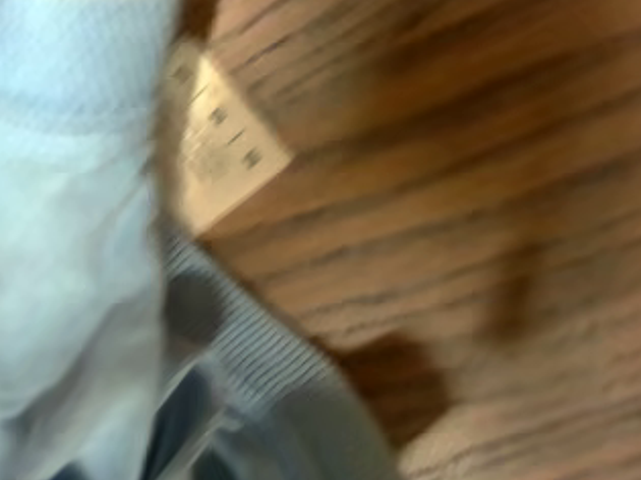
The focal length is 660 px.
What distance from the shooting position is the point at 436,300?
0.119m

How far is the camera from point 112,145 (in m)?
0.107

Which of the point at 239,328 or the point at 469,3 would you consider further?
the point at 239,328

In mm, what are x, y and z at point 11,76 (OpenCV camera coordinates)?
(-50, -27, 101)

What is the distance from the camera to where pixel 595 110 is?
10.7cm

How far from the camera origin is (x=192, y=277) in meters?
0.119

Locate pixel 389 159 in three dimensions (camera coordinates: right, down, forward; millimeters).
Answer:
(11, -13, 110)

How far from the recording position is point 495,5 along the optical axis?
102 millimetres

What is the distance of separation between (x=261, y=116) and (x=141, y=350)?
0.048m

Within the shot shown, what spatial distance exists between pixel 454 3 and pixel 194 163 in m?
0.047

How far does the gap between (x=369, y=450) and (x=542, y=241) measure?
0.051 metres

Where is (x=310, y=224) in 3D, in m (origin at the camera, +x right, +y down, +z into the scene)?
(-0.002, -0.003, 0.115)

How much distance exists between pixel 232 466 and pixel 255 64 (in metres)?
0.078

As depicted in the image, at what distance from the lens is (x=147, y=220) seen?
0.373 ft

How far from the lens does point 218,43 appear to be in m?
0.105

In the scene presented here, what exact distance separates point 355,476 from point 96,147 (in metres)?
0.081

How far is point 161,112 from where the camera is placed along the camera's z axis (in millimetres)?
109

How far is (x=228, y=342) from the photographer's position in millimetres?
123

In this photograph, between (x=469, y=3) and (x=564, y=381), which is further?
(x=564, y=381)
